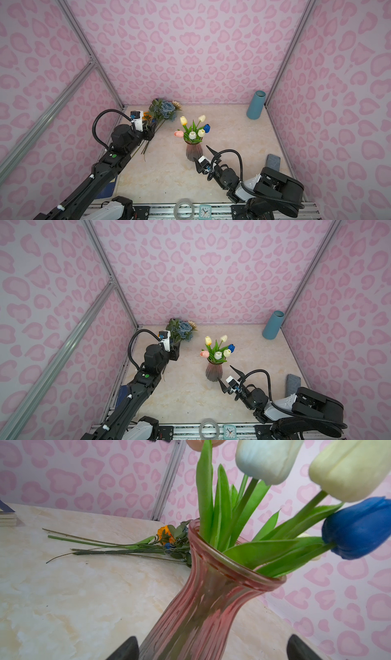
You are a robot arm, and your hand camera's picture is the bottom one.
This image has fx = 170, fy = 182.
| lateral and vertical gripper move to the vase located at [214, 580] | Right: 0.4 cm; up: 1.0 cm. |
